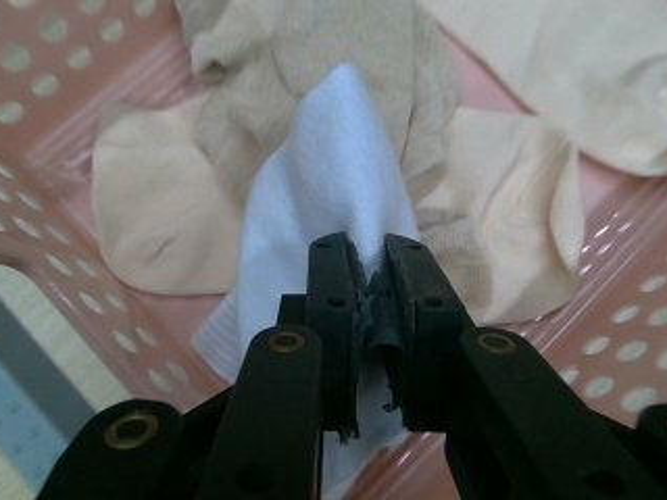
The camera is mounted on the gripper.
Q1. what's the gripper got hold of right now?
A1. it's pinching a white sock between its jaws.

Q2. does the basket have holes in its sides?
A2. yes, lots of them

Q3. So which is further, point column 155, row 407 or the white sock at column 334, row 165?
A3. The white sock at column 334, row 165.

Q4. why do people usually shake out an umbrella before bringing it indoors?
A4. to get the rainwater off so it doesn't drip all over the floor.

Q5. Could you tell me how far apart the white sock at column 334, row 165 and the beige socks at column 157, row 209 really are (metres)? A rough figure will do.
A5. Roughly 0.08 m.

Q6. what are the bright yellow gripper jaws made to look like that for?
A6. the gripper jaws aren't yellow, they're black.

